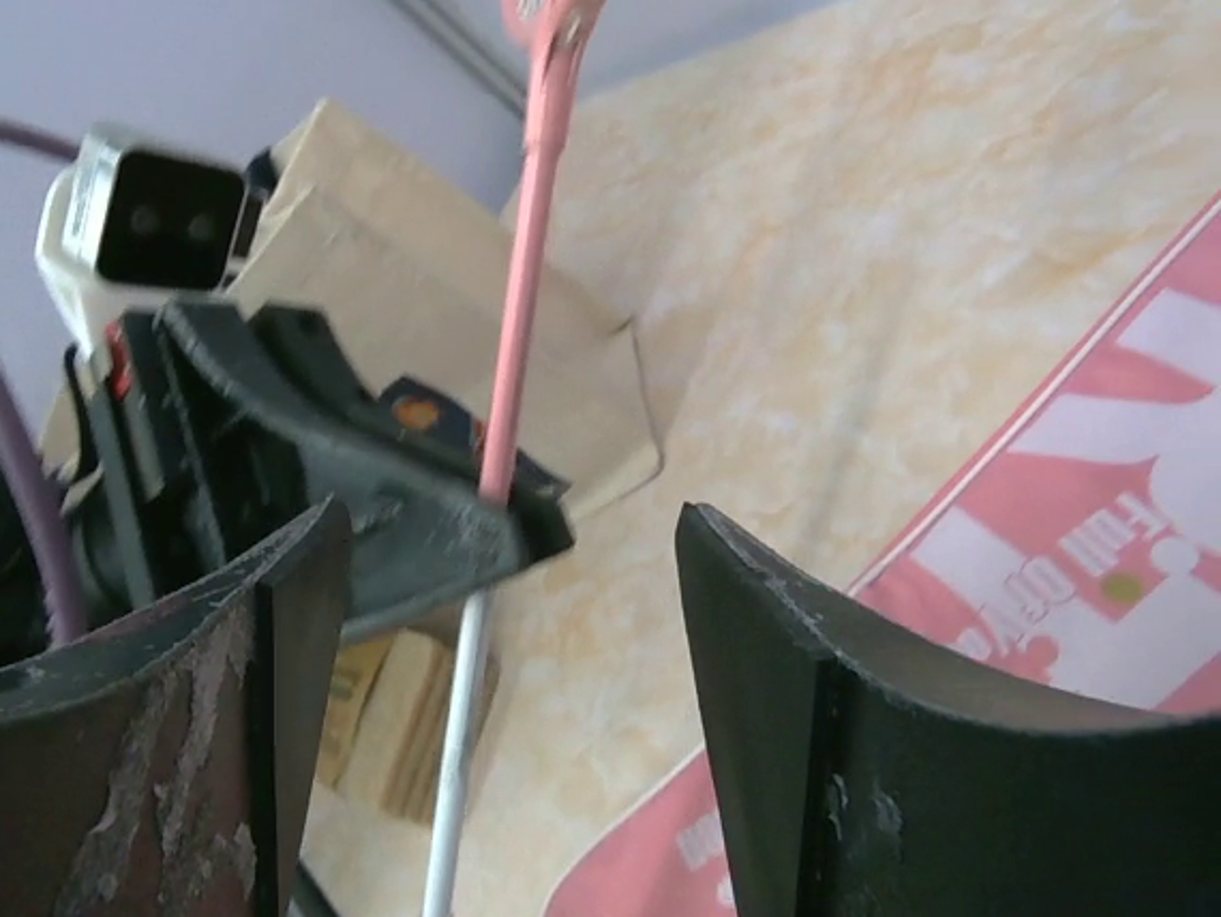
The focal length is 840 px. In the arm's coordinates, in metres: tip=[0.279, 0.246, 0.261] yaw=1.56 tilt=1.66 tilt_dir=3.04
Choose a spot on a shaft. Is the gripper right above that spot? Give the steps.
Shaft: pixel (536, 211)
Going straight down, the gripper lands at: (1047, 870)
Error right in the image ~ 0.021 m (measured parallel to the ground, though from here the point appears left of the landing spot)
Error up in the image ~ 0.063 m
Image right, in the arm's axes = (cos(yaw), sin(yaw)) = (cos(1.56), sin(1.56)) = (0.011, 1.000)
Image up, in the arm's axes = (-sin(yaw), cos(yaw)) = (-1.000, 0.011)
Move = error right * image right + error up * image up = 0.021 * (0.011, 1.000) + 0.063 * (-1.000, 0.011) = (-0.063, 0.022) m
Goal = tip + move = (0.279, 0.246) + (-0.063, 0.022) = (0.216, 0.268) m
Distance to move = sqrt((-0.063)**2 + 0.022**2) = 0.067 m
Lined up (within 0.02 m)? 0.067 >= 0.02, so no
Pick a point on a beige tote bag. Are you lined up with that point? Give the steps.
Beige tote bag: pixel (408, 253)
Going straight down, the gripper lands at: (1047, 870)
Error right in the image ~ -0.112 m
Error up in the image ~ 0.254 m
Image right, in the arm's axes = (cos(yaw), sin(yaw)) = (cos(1.56), sin(1.56)) = (0.011, 1.000)
Image up, in the arm's axes = (-sin(yaw), cos(yaw)) = (-1.000, 0.011)
Move = error right * image right + error up * image up = -0.112 * (0.011, 1.000) + 0.254 * (-1.000, 0.011) = (-0.255, -0.109) m
Goal = tip + move = (0.279, 0.246) + (-0.255, -0.109) = (0.024, 0.137) m
Distance to move = sqrt((-0.255)**2 + (-0.109)**2) = 0.277 m
Lined up (within 0.02 m)? 0.277 >= 0.02, so no
